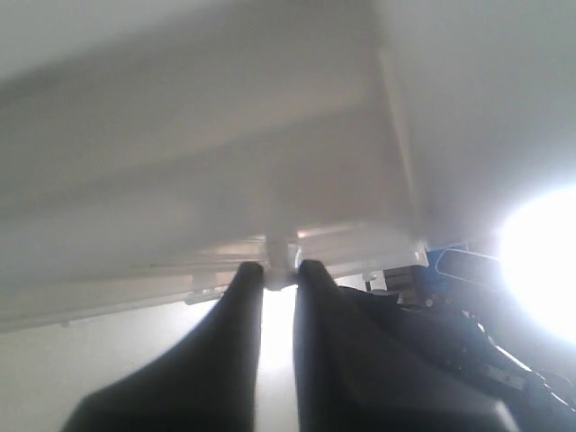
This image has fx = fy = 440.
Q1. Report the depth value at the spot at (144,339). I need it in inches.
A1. 13.2 inches

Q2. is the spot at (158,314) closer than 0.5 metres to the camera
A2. yes

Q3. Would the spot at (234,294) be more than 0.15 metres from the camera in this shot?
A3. no

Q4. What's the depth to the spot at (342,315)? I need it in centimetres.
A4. 8.7 centimetres

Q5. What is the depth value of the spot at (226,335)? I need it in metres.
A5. 0.079 metres

